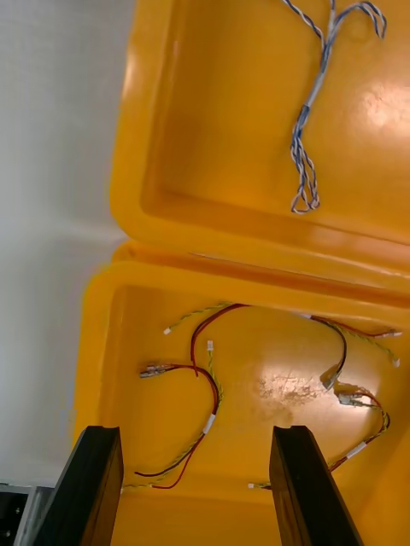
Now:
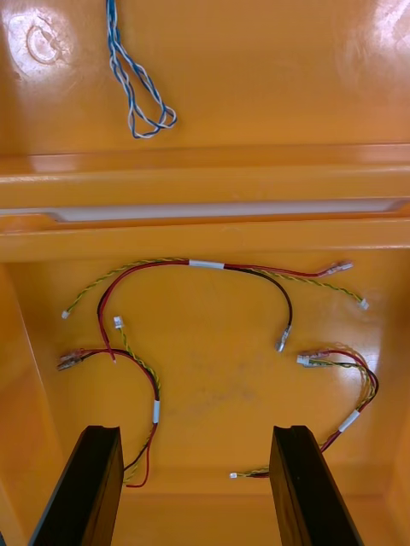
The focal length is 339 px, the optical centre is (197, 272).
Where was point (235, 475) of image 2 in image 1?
[252, 486]
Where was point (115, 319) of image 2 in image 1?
[208, 342]
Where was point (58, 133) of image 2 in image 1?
[222, 188]
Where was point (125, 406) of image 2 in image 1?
[183, 416]
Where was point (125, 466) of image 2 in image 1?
[162, 469]
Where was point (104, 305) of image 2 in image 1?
[202, 329]
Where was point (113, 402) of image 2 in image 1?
[174, 411]
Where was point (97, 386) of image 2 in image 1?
[166, 396]
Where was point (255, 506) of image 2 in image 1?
[261, 514]
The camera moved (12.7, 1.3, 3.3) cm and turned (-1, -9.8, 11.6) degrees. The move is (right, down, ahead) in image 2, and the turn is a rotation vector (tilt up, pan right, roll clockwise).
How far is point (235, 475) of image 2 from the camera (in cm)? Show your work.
In image 1: (252, 486)
Lens distortion: small
Corrected for the turn = (252, 486) rotated by (1, 9.8, -11.6) degrees = (357, 467)
Disparity in x = 357 - 235 = 122 px
Pixels from centre = 357 - 197 = 160 px
Depth = (focal length * move right - pixels from centre * move ahead) / disparity = (339 * 12.7 - 160 * 3.3) / 122 = (4305.3 - 528) / 122 = 3777.3 / 122 = 31.0 cm
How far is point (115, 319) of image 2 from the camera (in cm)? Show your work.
In image 1: (208, 342)
Lens distortion: small
Corrected for the turn = (208, 342) rotated by (1, 9.8, -11.6) degrees = (280, 328)
Disparity in x = 280 - 115 = 165 px
Pixels from centre = 280 - 197 = 83 px
Depth = (focal length * move right - pixels from centre * move ahead) / disparity = (339 * 12.7 - 83 * 3.3) / 165 = (4305.3 - 273.9) / 165 = 4031.4 / 165 = 24.4 cm
